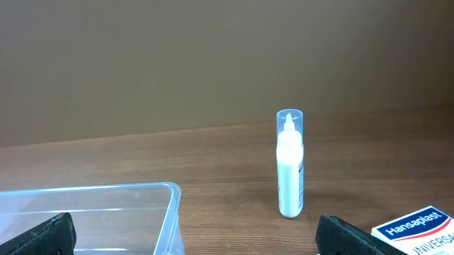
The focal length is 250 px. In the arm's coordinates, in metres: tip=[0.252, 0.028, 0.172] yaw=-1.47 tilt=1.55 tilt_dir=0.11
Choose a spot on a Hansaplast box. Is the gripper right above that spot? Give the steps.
Hansaplast box: at (415, 232)
Spot straight below the gripper: below the image
Gap right in the image ≈ 0.184 m
Gap up in the image ≈ 0.109 m
Image right, in the arm's axes = (cos(yaw), sin(yaw)) = (cos(-1.47), sin(-1.47)) = (0.101, -0.995)
Image up, in the arm's axes = (-sin(yaw), cos(yaw)) = (0.995, 0.101)
Move = gap right · image right + gap up · image up = 0.184 · (0.101, -0.995) + 0.109 · (0.995, 0.101) = (0.127, -0.172) m
Goal = tip + move = (0.252, 0.028) + (0.127, -0.172) = (0.379, -0.144) m
Length of the move = √(0.127² + (-0.172)²) = 0.214 m
Lined up (within 0.02 m)? 0.214 ≥ 0.02, so no
